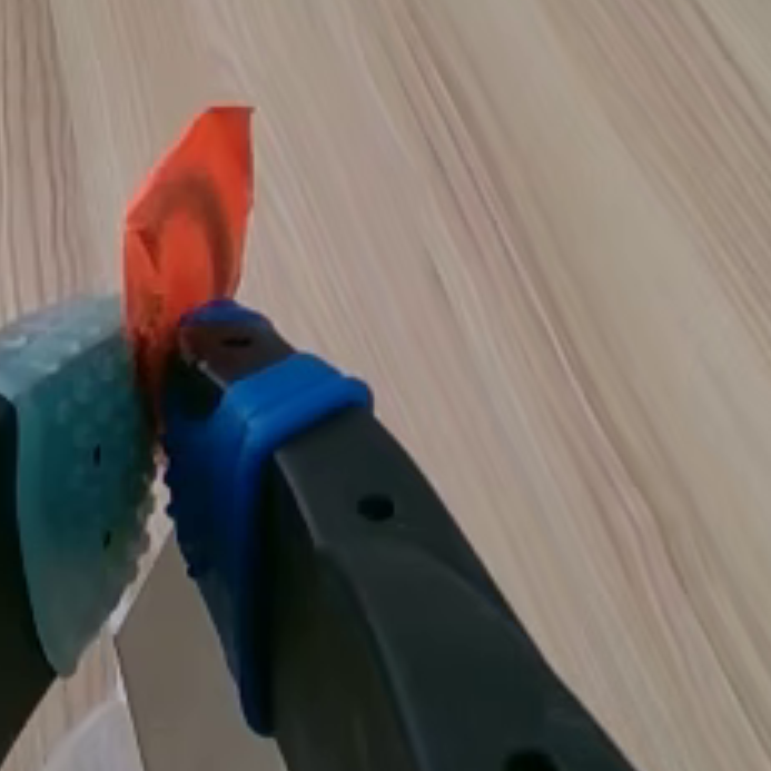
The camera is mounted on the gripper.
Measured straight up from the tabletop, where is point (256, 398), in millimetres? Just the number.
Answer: 332
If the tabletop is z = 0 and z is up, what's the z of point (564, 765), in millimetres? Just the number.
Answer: 350
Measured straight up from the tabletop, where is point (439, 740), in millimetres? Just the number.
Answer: 349
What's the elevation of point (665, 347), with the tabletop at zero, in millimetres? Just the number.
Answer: 0
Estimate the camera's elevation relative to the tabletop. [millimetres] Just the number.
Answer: 416
